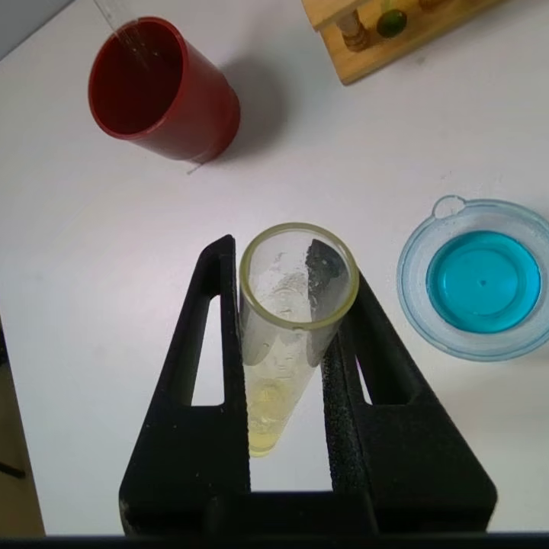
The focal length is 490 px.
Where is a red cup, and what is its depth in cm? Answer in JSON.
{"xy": [178, 98], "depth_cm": 30.4}
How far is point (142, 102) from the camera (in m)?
0.38
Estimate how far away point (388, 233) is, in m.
0.33
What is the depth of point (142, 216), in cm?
42.8
